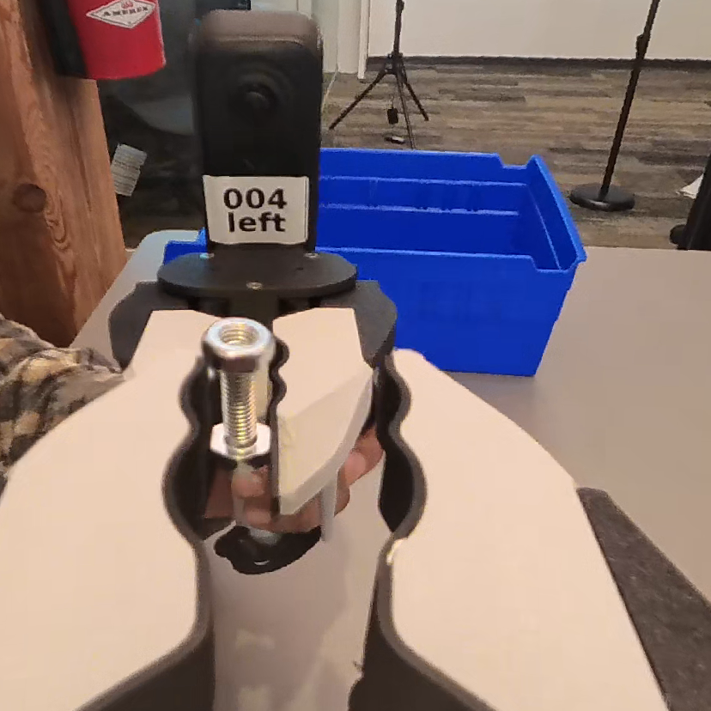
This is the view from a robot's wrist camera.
How far is the spot at pixel column 686, row 337 from me, looking through this camera?
59.4 cm
What's the depth of the spot at pixel column 520, row 18 in this frame?
488.2 cm
The spot at pixel column 243, row 482 or the spot at pixel column 82, row 580, farther from camera?
the spot at pixel column 243, row 482
Give me the range from the camera to the spot at pixel column 626, row 26.
488.2 cm
